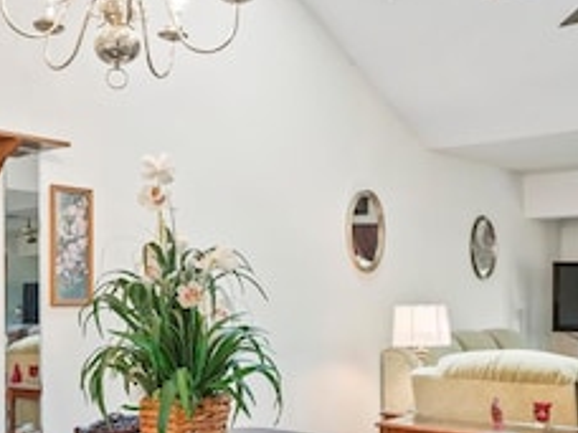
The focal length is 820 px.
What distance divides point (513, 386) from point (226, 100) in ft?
7.22

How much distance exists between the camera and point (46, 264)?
11.9 ft

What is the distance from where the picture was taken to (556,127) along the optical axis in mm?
6379

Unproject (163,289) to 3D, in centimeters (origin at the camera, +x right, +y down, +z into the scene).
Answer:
(-32, 19, 206)

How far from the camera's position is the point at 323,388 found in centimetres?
534

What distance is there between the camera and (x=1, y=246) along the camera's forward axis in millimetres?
3424

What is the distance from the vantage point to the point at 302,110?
214 inches

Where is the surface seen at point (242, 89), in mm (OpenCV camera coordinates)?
(-295, -724, 4934)

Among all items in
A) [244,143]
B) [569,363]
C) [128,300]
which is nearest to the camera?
[128,300]

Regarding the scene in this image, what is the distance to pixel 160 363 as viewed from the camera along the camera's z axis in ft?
6.61

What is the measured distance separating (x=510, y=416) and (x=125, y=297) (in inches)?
94.5

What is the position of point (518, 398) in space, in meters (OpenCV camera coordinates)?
(1.03, 0.85, 3.86)

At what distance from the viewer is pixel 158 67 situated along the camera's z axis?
4.36 meters

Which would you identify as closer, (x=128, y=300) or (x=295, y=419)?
(x=128, y=300)

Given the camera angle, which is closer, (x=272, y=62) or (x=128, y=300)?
(x=128, y=300)

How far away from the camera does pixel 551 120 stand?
20.8 feet

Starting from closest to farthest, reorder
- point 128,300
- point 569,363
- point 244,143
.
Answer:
1. point 128,300
2. point 569,363
3. point 244,143

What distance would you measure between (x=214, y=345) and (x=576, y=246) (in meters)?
7.69

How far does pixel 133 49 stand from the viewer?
7.78 feet

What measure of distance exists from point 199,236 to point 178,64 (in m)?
0.92

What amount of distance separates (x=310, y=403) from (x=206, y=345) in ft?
10.8

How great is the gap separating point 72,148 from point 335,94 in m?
2.44
